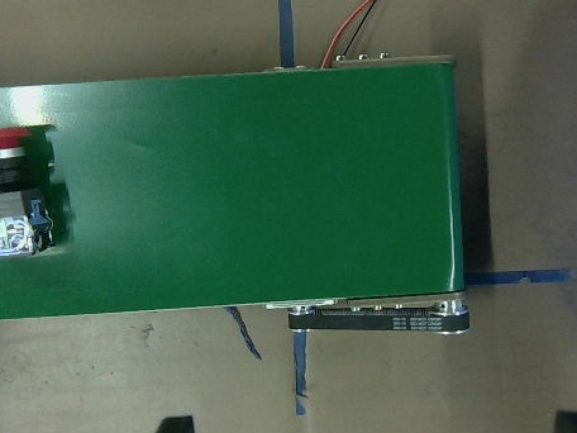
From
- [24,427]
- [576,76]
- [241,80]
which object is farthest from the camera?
[24,427]

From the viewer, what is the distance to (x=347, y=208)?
0.384 m

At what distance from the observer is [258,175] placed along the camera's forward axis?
38.5 cm

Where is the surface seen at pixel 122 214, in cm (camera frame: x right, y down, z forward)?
(-10.8, -0.1, 39.1)

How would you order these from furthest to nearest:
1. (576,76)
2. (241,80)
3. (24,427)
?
(24,427)
(576,76)
(241,80)

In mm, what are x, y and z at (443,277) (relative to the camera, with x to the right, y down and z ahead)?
(102, 41, 382)

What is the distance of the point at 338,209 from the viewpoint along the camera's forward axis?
0.384 meters

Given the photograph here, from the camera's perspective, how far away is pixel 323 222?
1.263 ft

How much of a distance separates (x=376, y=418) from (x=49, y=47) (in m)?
0.380

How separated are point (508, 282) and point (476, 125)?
0.125 m

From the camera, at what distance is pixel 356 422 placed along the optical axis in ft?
1.520

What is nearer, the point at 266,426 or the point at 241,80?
the point at 241,80

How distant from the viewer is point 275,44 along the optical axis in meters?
0.448

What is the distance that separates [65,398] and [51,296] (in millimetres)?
119

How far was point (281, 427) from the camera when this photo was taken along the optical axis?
18.34 inches

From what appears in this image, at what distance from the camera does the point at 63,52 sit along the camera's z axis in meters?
0.455

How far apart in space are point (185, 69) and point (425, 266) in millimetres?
233

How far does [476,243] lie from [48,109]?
1.048ft

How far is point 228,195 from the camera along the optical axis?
0.387 meters

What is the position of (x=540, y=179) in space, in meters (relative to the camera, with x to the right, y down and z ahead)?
(0.196, -0.029, 0.446)

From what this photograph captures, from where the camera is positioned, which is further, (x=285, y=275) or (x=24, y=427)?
(x=24, y=427)

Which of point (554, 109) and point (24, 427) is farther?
point (24, 427)

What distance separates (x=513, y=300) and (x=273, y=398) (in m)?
0.203
